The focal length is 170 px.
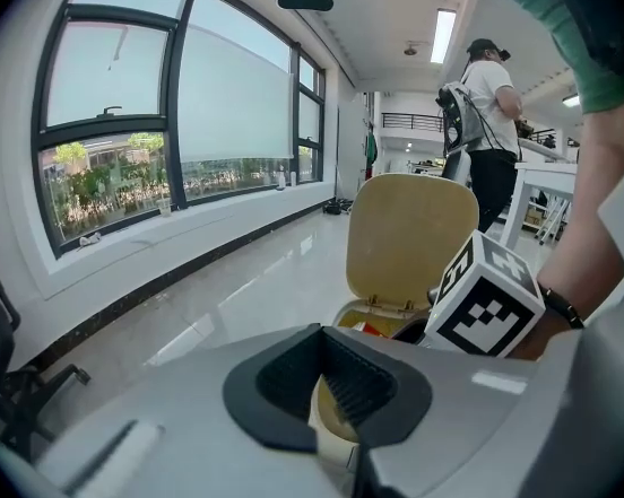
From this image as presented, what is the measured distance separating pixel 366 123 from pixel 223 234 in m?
3.059

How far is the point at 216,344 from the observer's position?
24.38 inches

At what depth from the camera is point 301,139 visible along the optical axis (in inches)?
92.05

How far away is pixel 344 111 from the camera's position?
8.076 ft

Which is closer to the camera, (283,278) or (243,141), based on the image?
(283,278)

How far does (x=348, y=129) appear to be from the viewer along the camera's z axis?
255.8 centimetres

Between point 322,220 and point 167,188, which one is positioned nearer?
point 167,188

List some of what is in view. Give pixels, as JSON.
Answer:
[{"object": "person", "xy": [484, 115]}, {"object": "bin", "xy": [363, 316]}]

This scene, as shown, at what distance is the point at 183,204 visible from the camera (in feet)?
3.669

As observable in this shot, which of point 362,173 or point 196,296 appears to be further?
point 362,173

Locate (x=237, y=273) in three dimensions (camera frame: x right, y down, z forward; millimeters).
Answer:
(-491, 166, 1085)

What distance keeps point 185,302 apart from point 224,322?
30.2 centimetres

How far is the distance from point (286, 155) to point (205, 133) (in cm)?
121.8

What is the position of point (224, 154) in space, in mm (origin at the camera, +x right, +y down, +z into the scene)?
(-826, -886, 1385)

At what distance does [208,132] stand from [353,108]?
8.016 feet

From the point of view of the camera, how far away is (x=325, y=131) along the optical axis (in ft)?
9.040

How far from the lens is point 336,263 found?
48.17 inches

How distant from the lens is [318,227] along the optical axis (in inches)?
75.05
